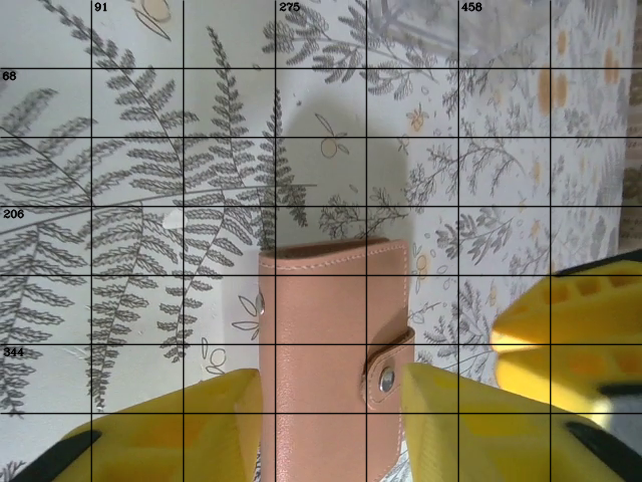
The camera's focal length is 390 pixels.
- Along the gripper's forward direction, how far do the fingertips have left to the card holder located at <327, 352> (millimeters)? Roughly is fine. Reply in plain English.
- I'd say 33mm.
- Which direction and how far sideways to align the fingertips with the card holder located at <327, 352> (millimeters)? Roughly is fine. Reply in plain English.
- It comes to 1mm to the left.
